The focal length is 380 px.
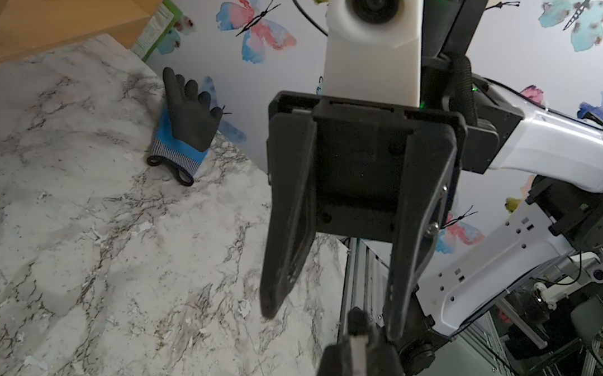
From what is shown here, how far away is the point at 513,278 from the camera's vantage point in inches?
16.92

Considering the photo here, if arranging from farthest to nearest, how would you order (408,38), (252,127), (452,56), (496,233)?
(252,127), (496,233), (452,56), (408,38)

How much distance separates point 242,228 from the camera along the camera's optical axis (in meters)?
0.612

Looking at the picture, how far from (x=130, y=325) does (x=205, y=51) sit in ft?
1.687

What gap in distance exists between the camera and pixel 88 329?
38.1cm

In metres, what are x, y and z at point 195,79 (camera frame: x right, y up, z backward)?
(-0.208, 0.208, -0.783)

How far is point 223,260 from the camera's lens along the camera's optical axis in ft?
1.773

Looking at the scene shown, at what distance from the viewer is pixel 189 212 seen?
55.4cm

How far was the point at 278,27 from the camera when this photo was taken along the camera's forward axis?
70.7 centimetres

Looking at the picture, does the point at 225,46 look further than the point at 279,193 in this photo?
Yes

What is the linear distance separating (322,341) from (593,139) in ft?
1.412

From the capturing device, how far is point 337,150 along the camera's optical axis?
0.519ft

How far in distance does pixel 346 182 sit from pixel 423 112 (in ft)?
0.144

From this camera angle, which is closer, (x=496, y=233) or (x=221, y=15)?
(x=496, y=233)

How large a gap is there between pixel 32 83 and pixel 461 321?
605mm

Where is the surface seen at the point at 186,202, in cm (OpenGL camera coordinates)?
(-15.6, -1.6, -56.2)

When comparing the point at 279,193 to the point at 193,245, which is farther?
the point at 193,245

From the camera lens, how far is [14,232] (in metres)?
0.391

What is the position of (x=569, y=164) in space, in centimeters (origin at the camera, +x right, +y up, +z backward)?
(24.1, 1.9, -30.7)

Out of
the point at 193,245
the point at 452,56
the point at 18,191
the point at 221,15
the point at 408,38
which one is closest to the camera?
the point at 408,38

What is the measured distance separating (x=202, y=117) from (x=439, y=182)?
0.587 meters

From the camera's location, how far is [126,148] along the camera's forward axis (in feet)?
1.802

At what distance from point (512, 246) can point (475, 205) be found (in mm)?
359
